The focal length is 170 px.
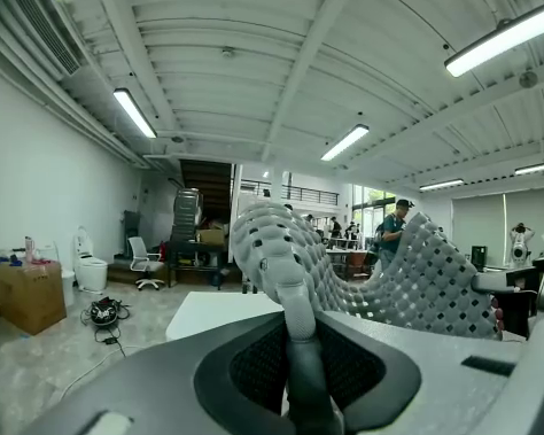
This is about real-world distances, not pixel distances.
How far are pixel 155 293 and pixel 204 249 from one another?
111.9cm

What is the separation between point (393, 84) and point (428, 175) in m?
3.153

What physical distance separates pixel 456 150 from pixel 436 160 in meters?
0.520

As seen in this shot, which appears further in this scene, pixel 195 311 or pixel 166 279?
pixel 166 279

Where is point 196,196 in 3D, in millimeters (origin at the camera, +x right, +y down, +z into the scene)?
(-1651, -458, 3760)

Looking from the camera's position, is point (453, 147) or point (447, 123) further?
point (453, 147)

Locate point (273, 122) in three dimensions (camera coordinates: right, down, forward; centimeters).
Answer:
(-0.9, -136.8, 235.1)

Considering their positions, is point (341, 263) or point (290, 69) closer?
point (290, 69)

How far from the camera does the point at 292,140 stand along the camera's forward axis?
3079 mm

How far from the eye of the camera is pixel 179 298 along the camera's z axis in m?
2.464

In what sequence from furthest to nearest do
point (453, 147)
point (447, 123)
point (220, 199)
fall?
point (220, 199) > point (453, 147) > point (447, 123)

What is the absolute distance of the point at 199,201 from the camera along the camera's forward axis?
384.1 cm

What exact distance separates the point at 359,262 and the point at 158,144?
5397 mm

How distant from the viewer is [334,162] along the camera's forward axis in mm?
3772

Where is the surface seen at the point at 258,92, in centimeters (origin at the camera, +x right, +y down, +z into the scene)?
(-21.5, -157.0, 196.1)

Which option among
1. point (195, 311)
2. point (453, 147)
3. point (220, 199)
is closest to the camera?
point (195, 311)

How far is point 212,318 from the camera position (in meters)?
1.000

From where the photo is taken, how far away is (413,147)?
95.25 inches

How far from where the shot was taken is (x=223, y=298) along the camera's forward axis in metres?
1.345

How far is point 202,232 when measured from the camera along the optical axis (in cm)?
342.3

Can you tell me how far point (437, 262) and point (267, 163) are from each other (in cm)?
387.6

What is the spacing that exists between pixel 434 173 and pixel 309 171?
313.7cm

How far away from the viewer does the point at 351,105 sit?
6.214ft
